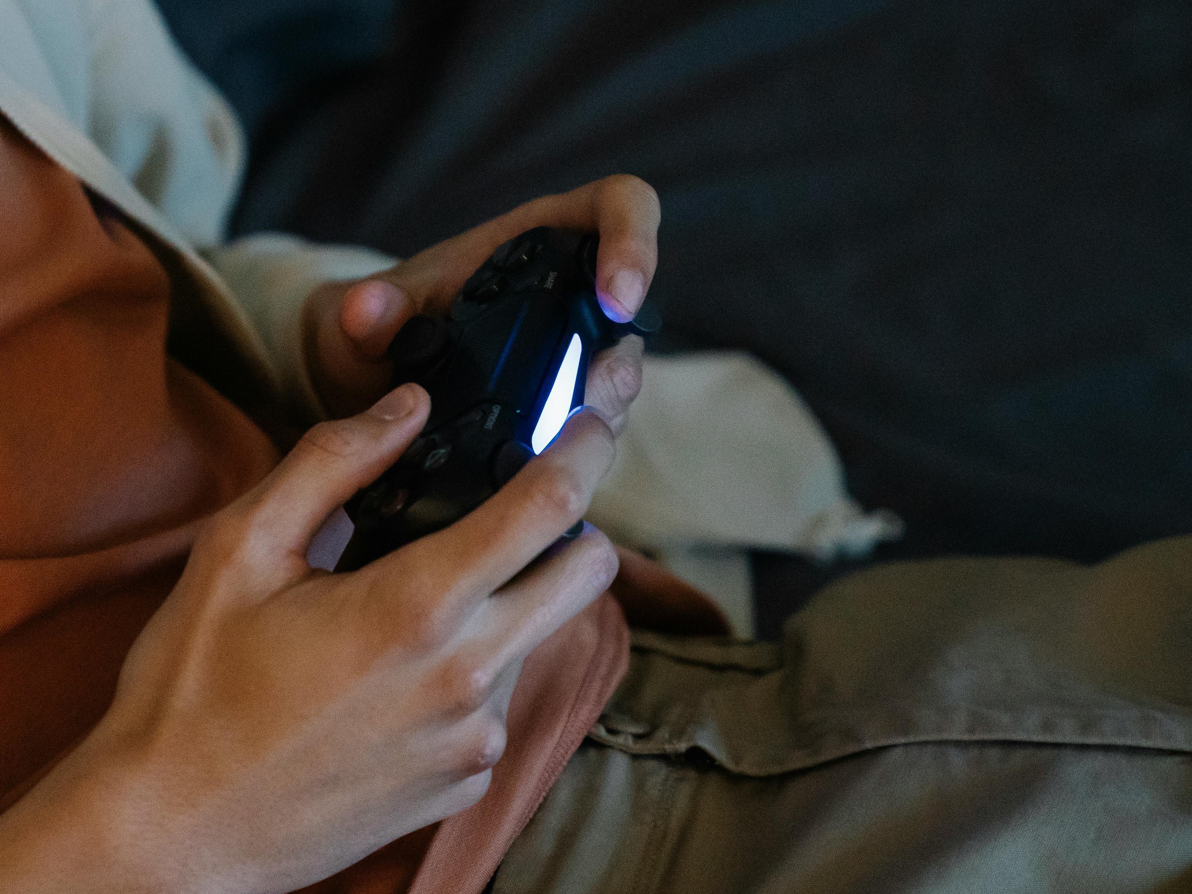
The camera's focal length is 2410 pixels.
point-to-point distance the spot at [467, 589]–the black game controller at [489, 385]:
8.7 centimetres.
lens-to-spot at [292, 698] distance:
73.2 centimetres.
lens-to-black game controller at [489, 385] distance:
78.2 centimetres.
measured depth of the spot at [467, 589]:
71.9 centimetres.
